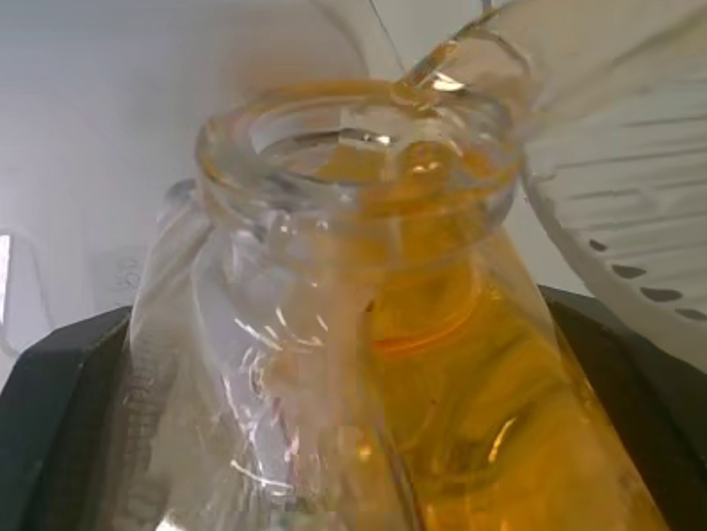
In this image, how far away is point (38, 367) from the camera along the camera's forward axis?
0.070 m

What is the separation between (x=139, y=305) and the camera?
81 millimetres

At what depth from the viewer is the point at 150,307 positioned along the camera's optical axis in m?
0.080

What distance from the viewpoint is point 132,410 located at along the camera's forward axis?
0.071 metres

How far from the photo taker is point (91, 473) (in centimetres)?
6.6

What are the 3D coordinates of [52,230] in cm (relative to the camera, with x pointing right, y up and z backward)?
(-14.7, 1.7, -32.9)

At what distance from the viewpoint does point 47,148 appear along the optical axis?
307mm

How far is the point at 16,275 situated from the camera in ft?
1.104

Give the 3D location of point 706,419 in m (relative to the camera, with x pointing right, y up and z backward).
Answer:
(0.033, -0.015, -0.071)

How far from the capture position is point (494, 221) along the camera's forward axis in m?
0.084

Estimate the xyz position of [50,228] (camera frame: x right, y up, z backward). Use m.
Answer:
(-0.147, 0.018, -0.328)

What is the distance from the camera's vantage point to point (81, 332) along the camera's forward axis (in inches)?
3.09
